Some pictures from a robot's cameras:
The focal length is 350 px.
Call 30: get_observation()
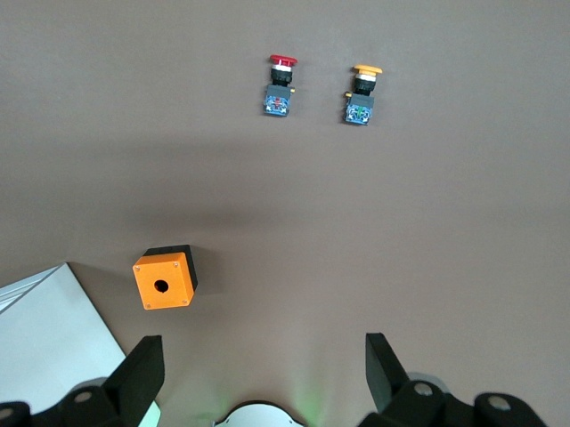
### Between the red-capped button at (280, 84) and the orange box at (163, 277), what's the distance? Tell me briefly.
Somewhere around 32.8 centimeters.

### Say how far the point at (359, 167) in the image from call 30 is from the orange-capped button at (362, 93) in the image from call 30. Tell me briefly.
About 10.9 centimeters.

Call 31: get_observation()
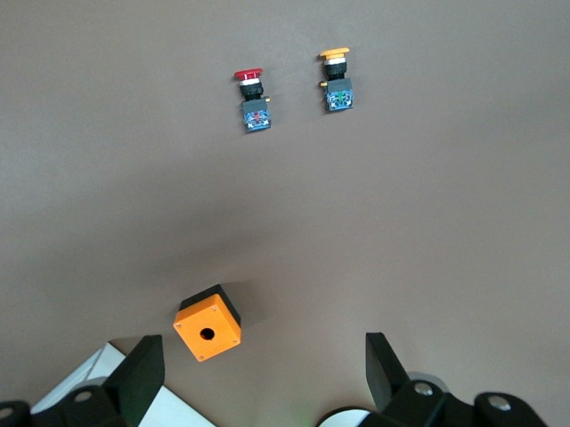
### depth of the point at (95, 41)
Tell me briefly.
Close to 43.2 centimeters.

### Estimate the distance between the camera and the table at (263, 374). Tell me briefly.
It's about 61.6 centimeters away.

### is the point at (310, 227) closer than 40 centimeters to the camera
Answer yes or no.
No.

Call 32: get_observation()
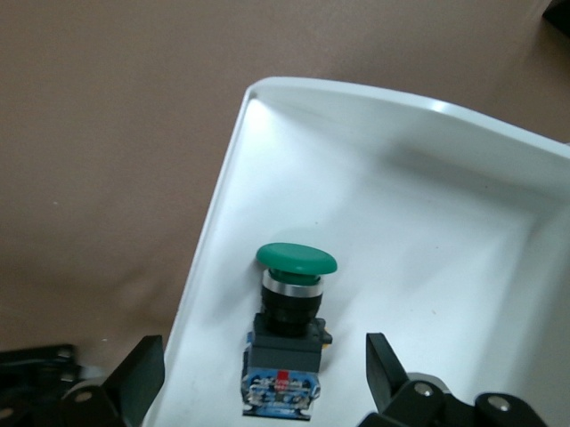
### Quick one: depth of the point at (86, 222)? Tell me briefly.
It's about 25.3 centimeters away.

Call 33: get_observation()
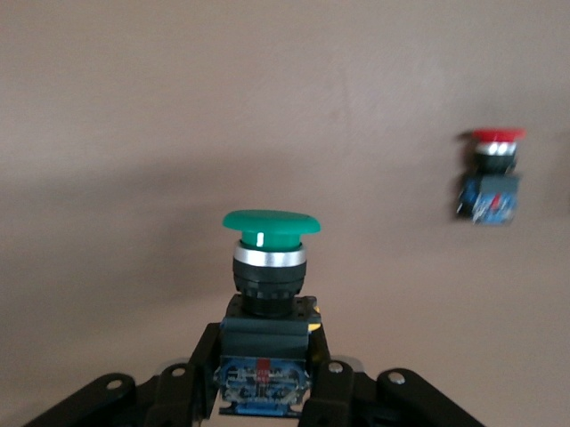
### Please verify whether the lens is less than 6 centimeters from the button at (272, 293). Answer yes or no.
No.

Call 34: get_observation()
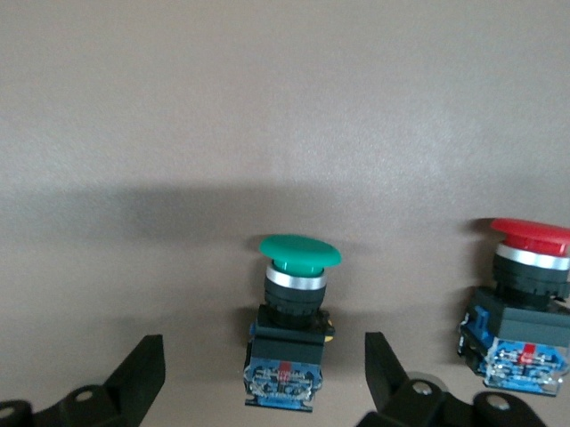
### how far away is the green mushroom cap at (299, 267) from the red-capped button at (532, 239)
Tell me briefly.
Roughly 10.4 centimeters in a straight line.

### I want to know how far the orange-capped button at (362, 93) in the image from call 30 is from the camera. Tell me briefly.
It's about 47.9 centimeters away.

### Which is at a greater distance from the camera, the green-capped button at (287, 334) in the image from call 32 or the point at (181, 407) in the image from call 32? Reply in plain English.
The point at (181, 407) in the image from call 32, by depth.

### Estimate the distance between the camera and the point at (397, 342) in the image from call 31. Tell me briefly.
Approximately 62.4 centimeters.

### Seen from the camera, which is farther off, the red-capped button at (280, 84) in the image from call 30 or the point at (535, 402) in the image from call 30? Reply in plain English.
The point at (535, 402) in the image from call 30, I'd say.

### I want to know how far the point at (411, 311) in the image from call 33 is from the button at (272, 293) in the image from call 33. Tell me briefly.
Just about 24.3 centimeters.

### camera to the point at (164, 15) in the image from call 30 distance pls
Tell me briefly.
It's 45.8 centimeters away.

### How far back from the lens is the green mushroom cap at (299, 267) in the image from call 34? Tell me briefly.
Roughly 15.4 centimeters from the viewpoint.

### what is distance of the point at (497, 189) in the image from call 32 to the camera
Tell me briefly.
Approximately 19.1 centimeters.

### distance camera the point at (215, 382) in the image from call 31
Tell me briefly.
About 61.1 centimeters.

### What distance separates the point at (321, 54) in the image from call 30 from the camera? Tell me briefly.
47.7 centimeters, roughly.

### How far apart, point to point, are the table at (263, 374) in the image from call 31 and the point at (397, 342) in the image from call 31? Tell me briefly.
I get 25.0 centimeters.

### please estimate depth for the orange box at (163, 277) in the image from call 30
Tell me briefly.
Somewhere near 51.6 centimeters.

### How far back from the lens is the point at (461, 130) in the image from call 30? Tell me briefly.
The depth is 51.2 centimeters.

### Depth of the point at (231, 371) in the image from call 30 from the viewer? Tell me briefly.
About 65.1 centimeters from the camera.

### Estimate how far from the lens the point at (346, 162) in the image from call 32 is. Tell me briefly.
Its depth is about 18.7 centimeters.

